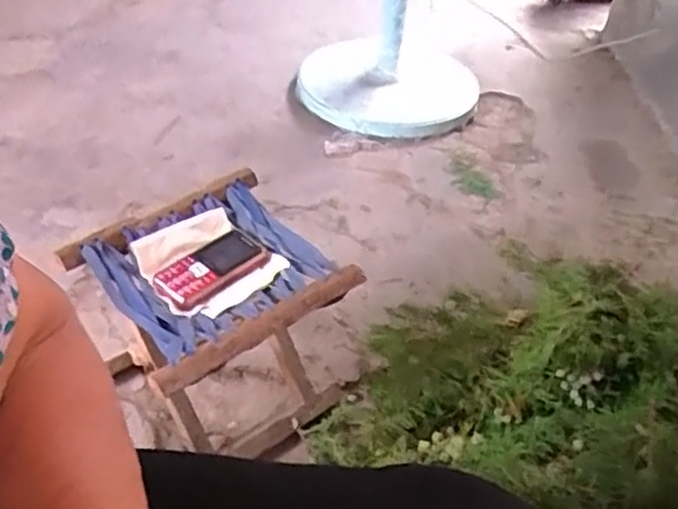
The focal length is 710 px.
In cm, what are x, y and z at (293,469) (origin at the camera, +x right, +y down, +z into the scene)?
(-2.5, 11.7, 38.6)

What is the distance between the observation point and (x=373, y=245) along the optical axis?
44.71 inches

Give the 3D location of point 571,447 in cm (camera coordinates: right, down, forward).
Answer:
(24.7, 20.6, 76.8)

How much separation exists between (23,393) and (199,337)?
385 mm

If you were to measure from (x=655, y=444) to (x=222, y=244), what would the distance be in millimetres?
490

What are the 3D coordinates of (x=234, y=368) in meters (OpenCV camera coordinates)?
(-0.138, 0.151, 0.932)

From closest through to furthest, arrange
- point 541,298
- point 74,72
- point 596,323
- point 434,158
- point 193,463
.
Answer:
point 193,463
point 596,323
point 541,298
point 434,158
point 74,72

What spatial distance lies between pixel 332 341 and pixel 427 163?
45.8 centimetres

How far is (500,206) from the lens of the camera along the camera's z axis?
1.265 m

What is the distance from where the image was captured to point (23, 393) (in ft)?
0.969

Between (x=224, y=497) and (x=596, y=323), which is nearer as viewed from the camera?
(x=224, y=497)

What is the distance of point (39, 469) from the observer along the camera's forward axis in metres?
0.282

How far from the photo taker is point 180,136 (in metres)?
1.347

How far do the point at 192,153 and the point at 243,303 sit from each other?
0.675 metres

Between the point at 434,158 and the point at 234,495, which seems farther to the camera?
the point at 434,158

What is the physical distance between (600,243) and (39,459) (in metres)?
1.091

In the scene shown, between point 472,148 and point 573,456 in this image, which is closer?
point 573,456

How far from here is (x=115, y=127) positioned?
52.27 inches

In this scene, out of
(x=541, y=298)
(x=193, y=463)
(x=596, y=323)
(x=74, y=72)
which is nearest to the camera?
(x=193, y=463)

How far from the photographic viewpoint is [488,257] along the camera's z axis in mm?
1111

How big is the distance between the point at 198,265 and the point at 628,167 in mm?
949

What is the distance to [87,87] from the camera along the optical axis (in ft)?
4.748

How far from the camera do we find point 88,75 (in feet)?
4.808
